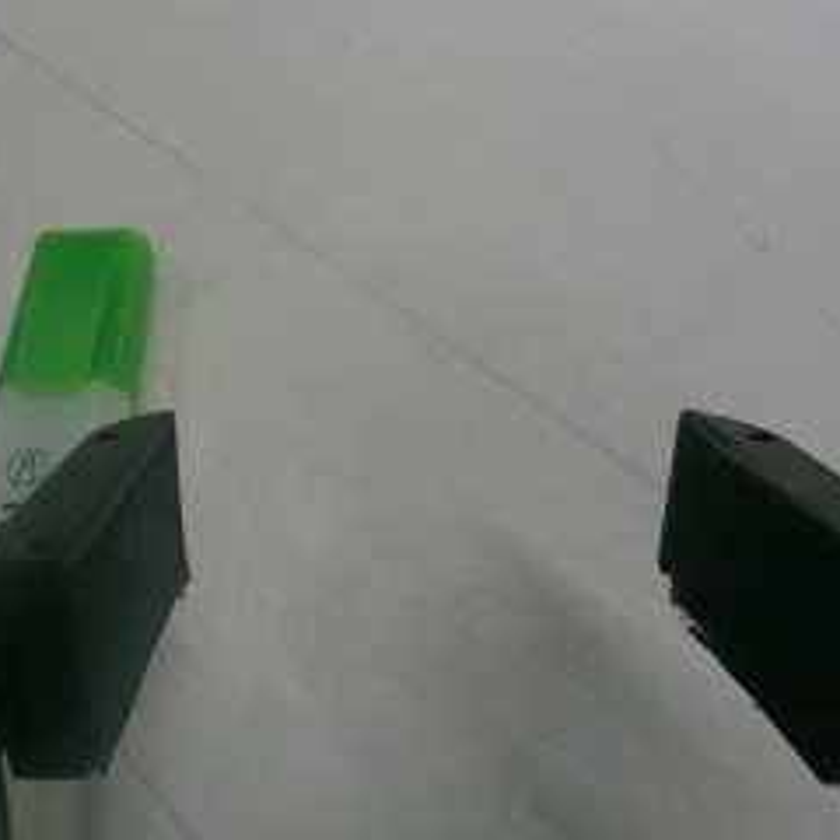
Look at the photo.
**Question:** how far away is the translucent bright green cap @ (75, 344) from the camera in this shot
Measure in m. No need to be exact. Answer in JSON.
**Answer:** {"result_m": 0.14}

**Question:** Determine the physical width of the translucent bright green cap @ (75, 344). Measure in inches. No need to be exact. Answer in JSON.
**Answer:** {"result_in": 1}

